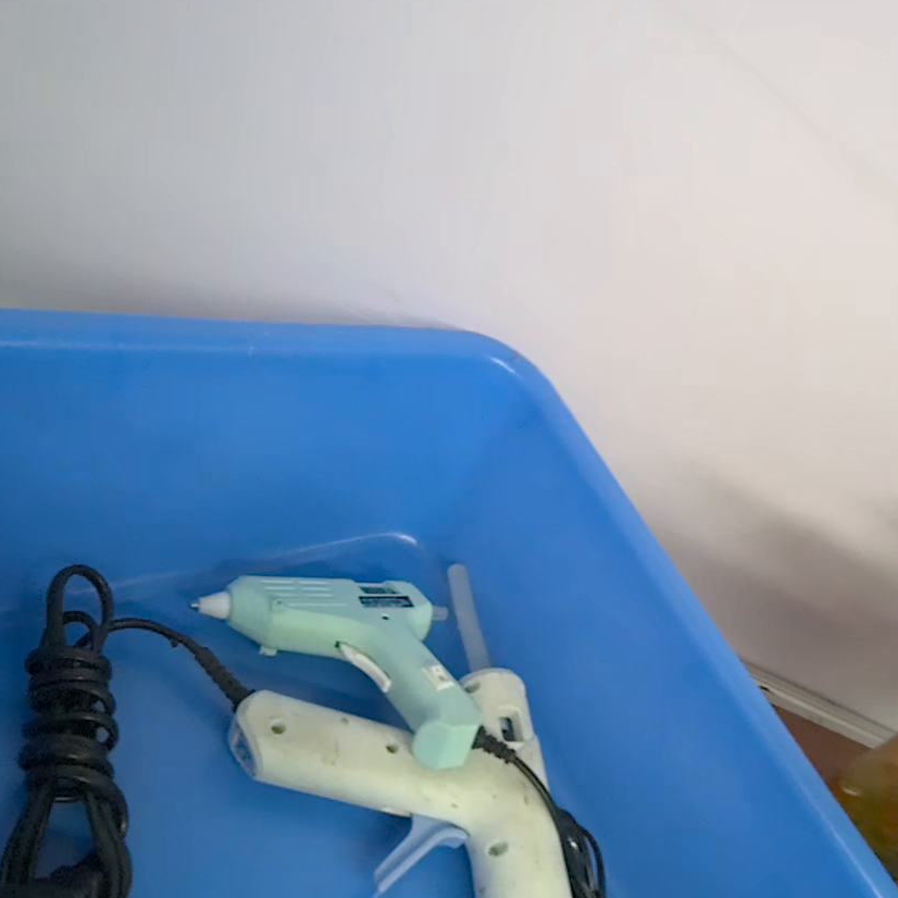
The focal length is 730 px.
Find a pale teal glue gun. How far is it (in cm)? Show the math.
Pixel: (358, 623)
Opposite edges: (275, 576), (481, 718)
Size in the image = sqrt((481 - 275)**2 + (718 - 576)**2) = 250 px
Real size ~ 11.9 cm
Depth = focal length * real size / size in the image = 730 * 11.9 / 250 = 34.7 cm
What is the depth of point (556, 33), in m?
0.303
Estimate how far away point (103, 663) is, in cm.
28.2
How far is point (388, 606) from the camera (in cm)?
37.3
